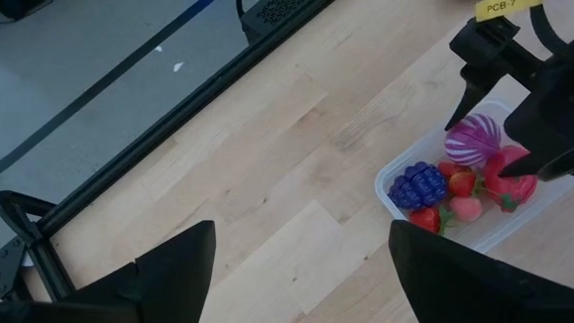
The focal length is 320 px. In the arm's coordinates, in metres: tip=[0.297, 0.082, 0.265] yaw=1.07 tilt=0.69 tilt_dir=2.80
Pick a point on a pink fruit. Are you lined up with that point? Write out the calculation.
Pink fruit: at (466, 207)
Where the gripper would land if it went straight down: (317, 275)
Error right in the image ≈ 0.158 m
Error up in the image ≈ 0.065 m
Image right, in the arm's axes = (cos(yaw), sin(yaw)) = (cos(1.07), sin(1.07)) = (0.480, 0.877)
Image up, in the arm's axes = (-sin(yaw), cos(yaw)) = (-0.877, 0.480)
Move = error right × image right + error up × image up = 0.158 × (0.480, 0.877) + 0.065 × (-0.877, 0.480) = (0.019, 0.170) m
Goal = tip + move = (0.297, 0.082) + (0.019, 0.170) = (0.316, 0.252) m
Distance to move = √(0.019² + 0.170²) = 0.171 m
Lined up (within 0.02 m)? 0.171 ≥ 0.02, so no
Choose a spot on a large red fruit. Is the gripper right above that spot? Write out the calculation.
Large red fruit: at (510, 189)
Where the gripper would land if it went straight down: (317, 275)
Error right in the image ≈ 0.196 m
Error up in the image ≈ 0.078 m
Image right, in the arm's axes = (cos(yaw), sin(yaw)) = (cos(1.07), sin(1.07)) = (0.480, 0.877)
Image up, in the arm's axes = (-sin(yaw), cos(yaw)) = (-0.877, 0.480)
Move = error right × image right + error up × image up = 0.196 × (0.480, 0.877) + 0.078 × (-0.877, 0.480) = (0.026, 0.209) m
Goal = tip + move = (0.297, 0.082) + (0.026, 0.209) = (0.323, 0.291) m
Distance to move = √(0.026² + 0.209²) = 0.211 m
Lined up (within 0.02 m)? 0.211 ≥ 0.02, so no
